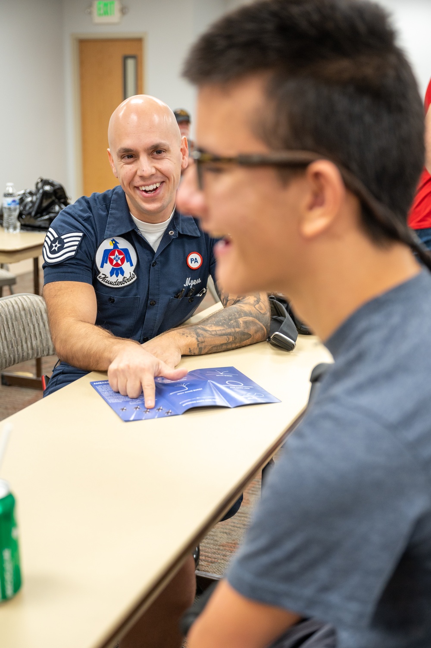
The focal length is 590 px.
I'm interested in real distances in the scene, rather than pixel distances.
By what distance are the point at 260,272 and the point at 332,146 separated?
149 mm

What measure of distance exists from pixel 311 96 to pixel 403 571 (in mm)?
456

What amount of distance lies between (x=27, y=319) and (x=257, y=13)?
1499 mm

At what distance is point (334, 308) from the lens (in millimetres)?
614

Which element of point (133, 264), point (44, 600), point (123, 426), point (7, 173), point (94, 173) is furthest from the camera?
point (94, 173)

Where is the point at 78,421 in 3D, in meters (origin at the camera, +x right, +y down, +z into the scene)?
(-0.27, 0.19, 1.19)

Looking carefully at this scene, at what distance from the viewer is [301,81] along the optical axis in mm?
576

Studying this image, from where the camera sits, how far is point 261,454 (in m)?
1.08

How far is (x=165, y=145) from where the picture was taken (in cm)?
188

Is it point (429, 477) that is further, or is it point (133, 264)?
point (133, 264)

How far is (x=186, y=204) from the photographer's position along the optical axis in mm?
696

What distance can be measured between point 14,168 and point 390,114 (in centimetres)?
681

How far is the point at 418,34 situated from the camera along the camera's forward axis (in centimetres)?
673

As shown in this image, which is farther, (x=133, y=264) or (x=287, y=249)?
(x=133, y=264)

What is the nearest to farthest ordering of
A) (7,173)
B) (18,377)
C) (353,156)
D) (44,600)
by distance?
(353,156) → (44,600) → (18,377) → (7,173)

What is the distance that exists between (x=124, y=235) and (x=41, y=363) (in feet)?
6.15

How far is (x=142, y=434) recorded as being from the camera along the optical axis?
3.74 ft

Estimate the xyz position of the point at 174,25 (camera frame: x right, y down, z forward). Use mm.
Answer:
(-489, -3578, 7133)

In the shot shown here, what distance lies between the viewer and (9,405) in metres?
3.13

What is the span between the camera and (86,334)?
5.10 feet

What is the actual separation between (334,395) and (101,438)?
0.68 m

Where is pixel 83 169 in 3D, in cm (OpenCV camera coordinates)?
(-178, -209, 802)

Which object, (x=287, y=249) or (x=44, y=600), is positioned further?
(x=44, y=600)
